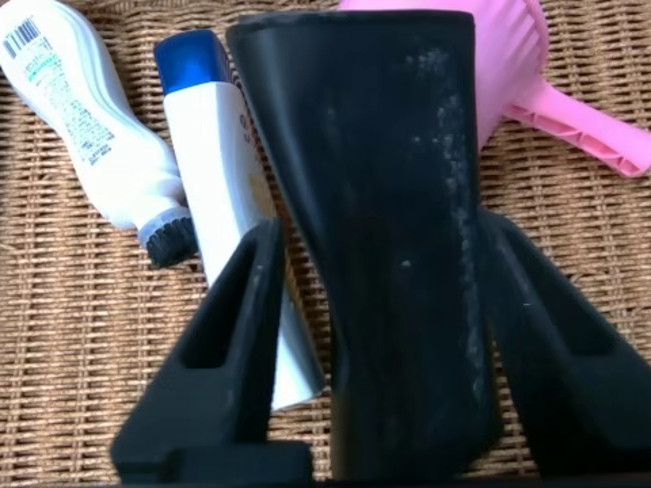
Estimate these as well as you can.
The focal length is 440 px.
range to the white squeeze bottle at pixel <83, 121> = 20 cm
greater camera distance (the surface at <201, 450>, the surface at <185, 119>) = The surface at <185, 119>
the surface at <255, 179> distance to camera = 19 cm
